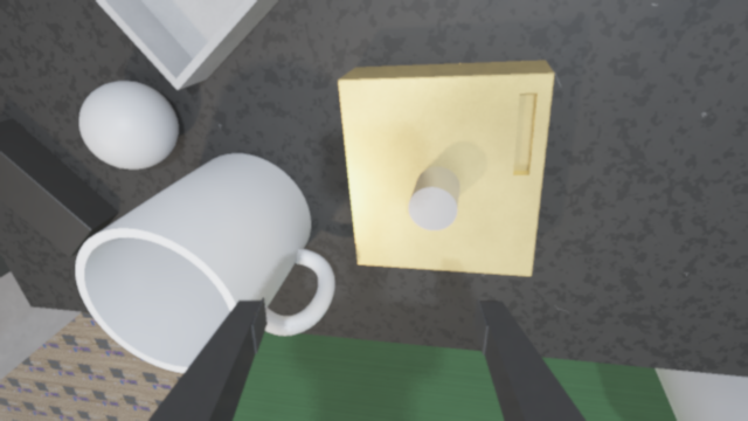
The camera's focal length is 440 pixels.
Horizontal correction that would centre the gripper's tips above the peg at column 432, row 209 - 1.3 cm
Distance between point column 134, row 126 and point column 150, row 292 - 10.0 cm
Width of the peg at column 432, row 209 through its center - 2.3 cm
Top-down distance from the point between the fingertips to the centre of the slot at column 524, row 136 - 6.1 cm
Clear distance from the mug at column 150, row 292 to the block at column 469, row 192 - 1.9 cm
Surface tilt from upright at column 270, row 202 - 1 deg
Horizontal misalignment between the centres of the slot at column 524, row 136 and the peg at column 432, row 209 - 5.0 cm
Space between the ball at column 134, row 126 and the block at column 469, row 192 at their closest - 11.2 cm
